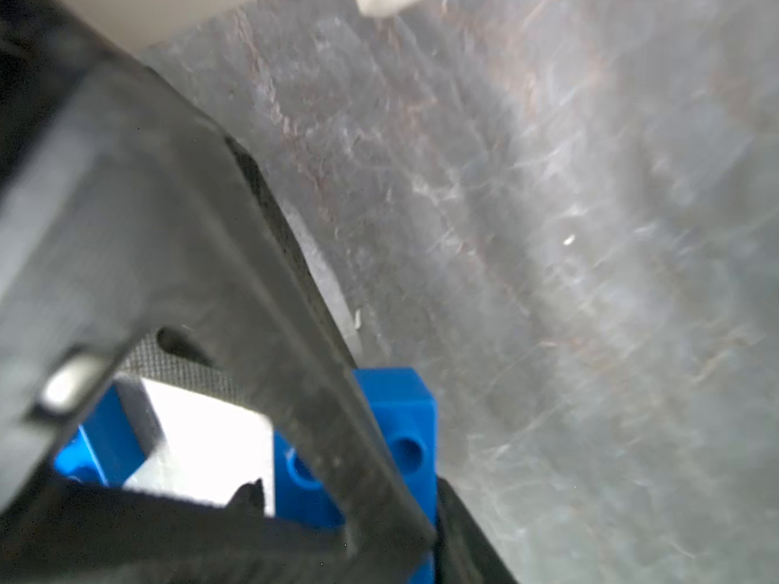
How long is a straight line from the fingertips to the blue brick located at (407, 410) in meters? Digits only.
0.033
